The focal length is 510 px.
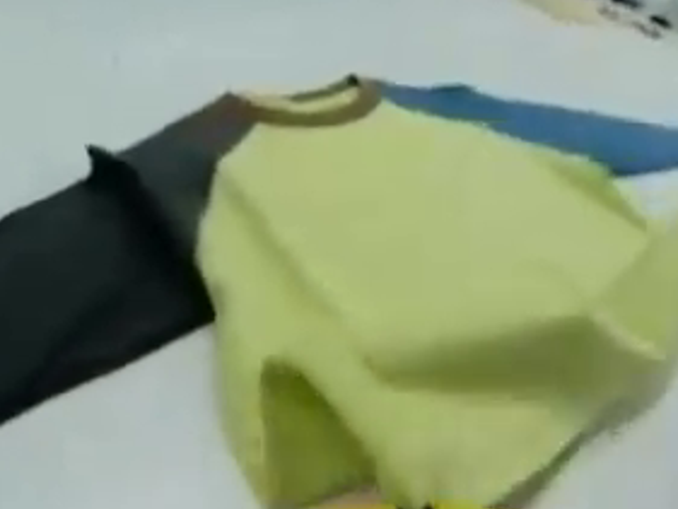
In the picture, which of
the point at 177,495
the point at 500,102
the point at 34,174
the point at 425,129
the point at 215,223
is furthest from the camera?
the point at 500,102

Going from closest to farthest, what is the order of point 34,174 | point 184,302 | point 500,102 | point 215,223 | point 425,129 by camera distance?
point 184,302 → point 215,223 → point 34,174 → point 425,129 → point 500,102

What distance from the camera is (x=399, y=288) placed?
9.93 inches

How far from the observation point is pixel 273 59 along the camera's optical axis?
1.577 ft

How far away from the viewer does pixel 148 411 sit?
191mm

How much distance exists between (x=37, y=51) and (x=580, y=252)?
0.557 m

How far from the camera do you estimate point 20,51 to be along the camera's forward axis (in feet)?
1.499

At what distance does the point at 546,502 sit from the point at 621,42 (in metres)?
1.114

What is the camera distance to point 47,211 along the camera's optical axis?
0.267 meters

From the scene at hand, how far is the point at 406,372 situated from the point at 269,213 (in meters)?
0.122

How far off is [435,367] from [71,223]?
0.209 m

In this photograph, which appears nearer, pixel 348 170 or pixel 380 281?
pixel 380 281

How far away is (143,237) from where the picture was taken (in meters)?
0.259

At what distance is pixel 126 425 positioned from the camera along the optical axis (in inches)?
7.25

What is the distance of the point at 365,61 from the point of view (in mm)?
508

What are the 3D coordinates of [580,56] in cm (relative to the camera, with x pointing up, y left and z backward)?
(33.0, -38.3, -72.8)

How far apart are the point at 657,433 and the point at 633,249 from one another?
0.506ft

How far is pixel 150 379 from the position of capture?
0.201 meters

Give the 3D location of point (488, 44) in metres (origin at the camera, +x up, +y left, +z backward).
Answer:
(0.295, -0.200, -0.651)

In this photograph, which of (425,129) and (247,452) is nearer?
(247,452)

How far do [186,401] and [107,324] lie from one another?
0.181 ft

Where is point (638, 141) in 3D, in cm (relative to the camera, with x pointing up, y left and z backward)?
(12.7, -31.9, -47.8)

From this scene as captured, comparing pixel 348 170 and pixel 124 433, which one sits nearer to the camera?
pixel 124 433
